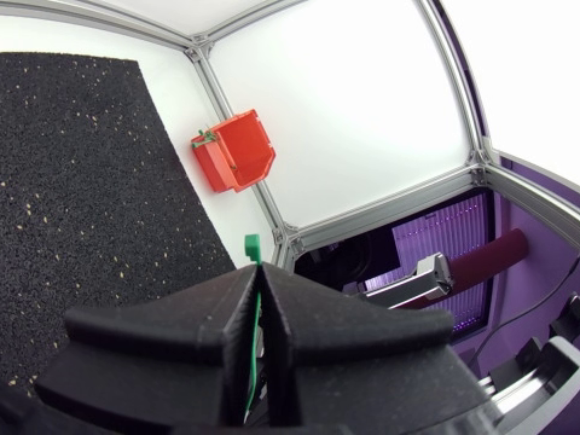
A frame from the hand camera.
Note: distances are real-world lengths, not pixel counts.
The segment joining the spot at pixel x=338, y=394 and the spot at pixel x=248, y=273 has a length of six centimetres.
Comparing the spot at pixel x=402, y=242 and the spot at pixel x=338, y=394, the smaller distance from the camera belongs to the spot at pixel x=338, y=394.
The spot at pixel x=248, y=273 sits nine centimetres from the camera.
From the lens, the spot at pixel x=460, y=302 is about three hundred three centimetres away.
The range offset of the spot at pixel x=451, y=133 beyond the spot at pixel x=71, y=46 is fifty-two centimetres.
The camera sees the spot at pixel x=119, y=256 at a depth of twenty-seven centimetres.
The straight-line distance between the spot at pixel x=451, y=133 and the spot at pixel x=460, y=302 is three hundred twenty centimetres.
